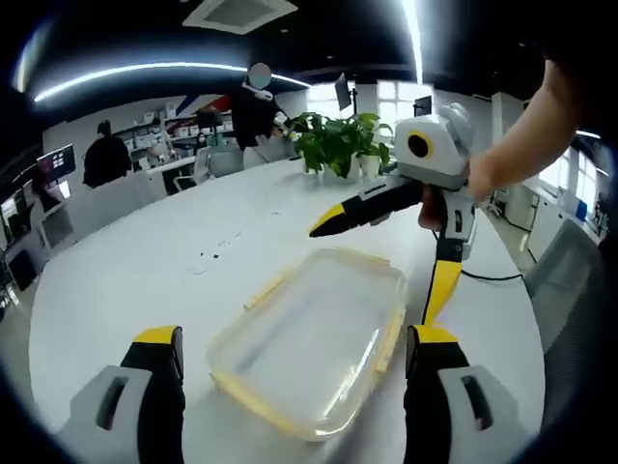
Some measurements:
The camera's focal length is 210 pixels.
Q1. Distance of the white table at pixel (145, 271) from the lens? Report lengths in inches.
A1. 12 in.

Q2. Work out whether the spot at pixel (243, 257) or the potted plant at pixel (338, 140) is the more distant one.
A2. The potted plant at pixel (338, 140).

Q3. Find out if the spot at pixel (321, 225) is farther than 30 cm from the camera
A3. No.

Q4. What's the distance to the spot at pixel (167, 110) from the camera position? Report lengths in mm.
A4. 3873 mm.

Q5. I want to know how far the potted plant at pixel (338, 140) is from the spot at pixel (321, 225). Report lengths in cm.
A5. 49 cm.

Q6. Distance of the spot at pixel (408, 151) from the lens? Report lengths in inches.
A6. 7 in.

